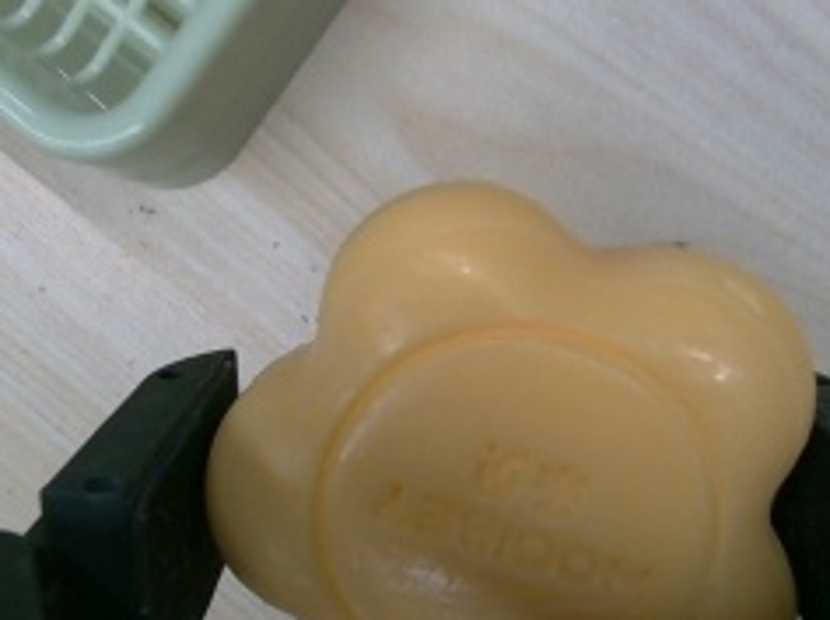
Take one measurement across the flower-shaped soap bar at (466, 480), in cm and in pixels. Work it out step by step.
Real span: about 5.6 cm
Edge pixels: (215, 458), (770, 508)
Span in pixels = sqrt((770 - 215)^2 + (508 - 458)^2) = 557 px
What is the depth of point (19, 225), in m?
0.168
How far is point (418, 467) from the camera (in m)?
0.070
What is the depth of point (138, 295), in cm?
16.7
